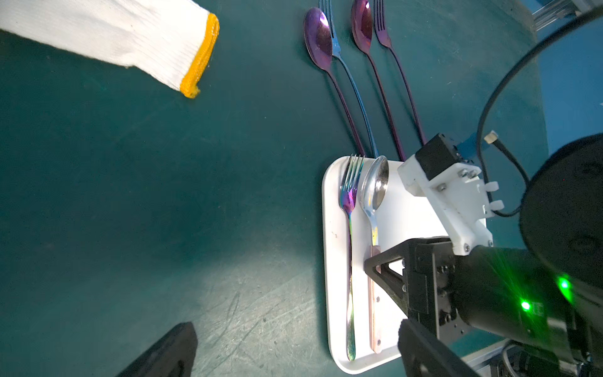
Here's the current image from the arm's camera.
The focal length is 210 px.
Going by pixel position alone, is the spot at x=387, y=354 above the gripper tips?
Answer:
No
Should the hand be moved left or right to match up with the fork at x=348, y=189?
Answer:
Right
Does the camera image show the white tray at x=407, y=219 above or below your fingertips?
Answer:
Above
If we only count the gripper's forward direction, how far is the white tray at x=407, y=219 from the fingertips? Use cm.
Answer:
17.7 centimetres
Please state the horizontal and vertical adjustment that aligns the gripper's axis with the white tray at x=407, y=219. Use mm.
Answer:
Right by 145 millimetres, down by 65 millimetres
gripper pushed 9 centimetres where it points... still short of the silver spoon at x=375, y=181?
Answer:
Yes
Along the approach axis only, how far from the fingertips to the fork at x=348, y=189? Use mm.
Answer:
151 millimetres
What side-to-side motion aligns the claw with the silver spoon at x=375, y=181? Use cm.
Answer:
Right by 8.6 centimetres
